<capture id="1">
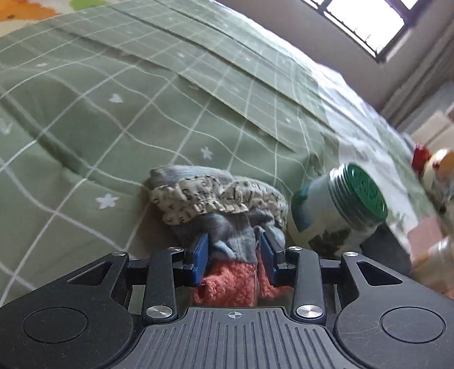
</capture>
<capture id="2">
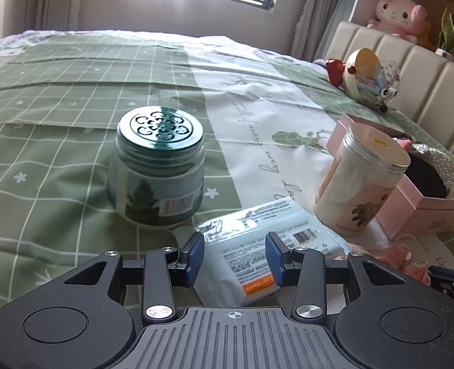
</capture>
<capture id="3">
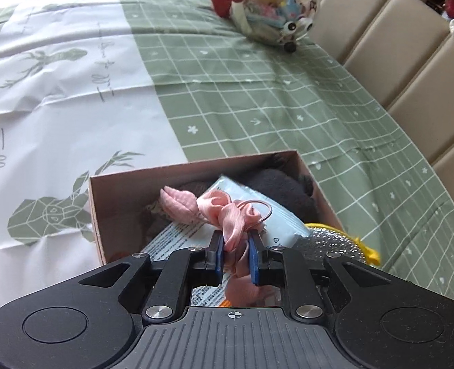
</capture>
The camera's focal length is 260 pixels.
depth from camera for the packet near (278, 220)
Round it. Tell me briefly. The packet near (278, 220) is at a depth of 18 cm.
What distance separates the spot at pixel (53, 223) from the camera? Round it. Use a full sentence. From the lens, the spot at pixel (53, 223) is about 19 cm away.
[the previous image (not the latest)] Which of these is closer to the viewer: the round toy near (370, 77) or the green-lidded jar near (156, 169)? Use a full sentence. Checking the round toy near (370, 77) against the green-lidded jar near (156, 169), the one with less depth is the green-lidded jar.
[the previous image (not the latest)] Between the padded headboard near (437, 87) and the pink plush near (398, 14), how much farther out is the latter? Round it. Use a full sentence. The range offset of the pink plush near (398, 14) beyond the padded headboard near (437, 87) is 28 cm.
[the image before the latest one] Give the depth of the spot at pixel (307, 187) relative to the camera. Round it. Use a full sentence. Relative to the camera, the spot at pixel (307, 187) sits at a depth of 30 cm.
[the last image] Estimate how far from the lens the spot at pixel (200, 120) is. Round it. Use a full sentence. The spot at pixel (200, 120) is at a depth of 33 cm.
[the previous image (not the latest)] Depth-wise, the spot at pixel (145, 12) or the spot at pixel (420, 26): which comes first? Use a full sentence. Between the spot at pixel (145, 12) and the spot at pixel (420, 26), the one more in the foreground is the spot at pixel (420, 26).
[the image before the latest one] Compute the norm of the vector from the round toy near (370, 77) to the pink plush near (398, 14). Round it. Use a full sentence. Taking depth into account, the round toy near (370, 77) and the pink plush near (398, 14) are 76 cm apart.
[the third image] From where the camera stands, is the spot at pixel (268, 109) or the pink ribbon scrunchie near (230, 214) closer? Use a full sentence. In the comparison between the spot at pixel (268, 109) and the pink ribbon scrunchie near (230, 214), the closer to the camera is the pink ribbon scrunchie near (230, 214).
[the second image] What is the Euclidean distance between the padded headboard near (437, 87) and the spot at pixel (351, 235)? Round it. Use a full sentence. The straight-line distance between the padded headboard near (437, 87) and the spot at pixel (351, 235) is 88 cm.
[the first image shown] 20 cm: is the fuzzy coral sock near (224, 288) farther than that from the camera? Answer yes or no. no
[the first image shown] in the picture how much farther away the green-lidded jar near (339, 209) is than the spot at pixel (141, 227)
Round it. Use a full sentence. The camera's distance to the green-lidded jar near (339, 209) is greater than its distance to the spot at pixel (141, 227) by 5 cm.
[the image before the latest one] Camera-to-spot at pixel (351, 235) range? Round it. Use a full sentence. From where the picture was taken, the spot at pixel (351, 235) is about 25 cm away.
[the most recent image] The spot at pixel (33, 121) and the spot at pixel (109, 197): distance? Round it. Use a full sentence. The distance separating the spot at pixel (33, 121) and the spot at pixel (109, 197) is roughly 18 cm.
